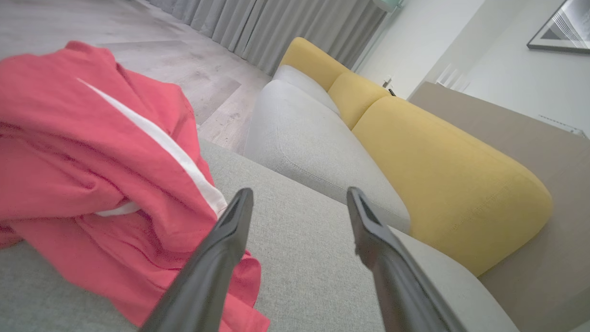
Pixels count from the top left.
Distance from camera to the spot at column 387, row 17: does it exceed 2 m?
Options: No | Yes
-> Yes
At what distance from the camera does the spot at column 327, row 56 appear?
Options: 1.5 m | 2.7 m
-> 2.7 m
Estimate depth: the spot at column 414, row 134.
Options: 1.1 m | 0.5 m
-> 1.1 m
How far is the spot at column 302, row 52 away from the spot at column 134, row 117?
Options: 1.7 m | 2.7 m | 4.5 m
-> 2.7 m
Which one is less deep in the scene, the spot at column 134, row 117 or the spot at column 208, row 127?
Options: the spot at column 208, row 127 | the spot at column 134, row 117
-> the spot at column 134, row 117
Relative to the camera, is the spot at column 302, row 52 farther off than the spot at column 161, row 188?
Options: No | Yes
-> Yes
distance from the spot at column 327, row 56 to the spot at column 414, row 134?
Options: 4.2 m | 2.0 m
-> 2.0 m
